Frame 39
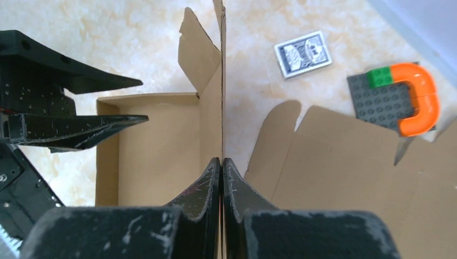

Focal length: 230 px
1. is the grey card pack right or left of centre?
right
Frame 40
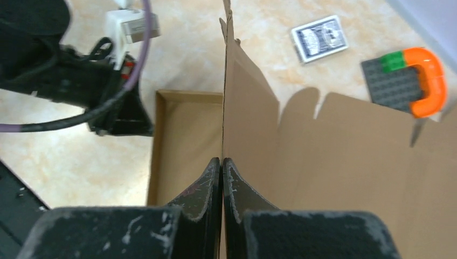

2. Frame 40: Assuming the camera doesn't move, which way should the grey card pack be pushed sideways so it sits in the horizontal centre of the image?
left
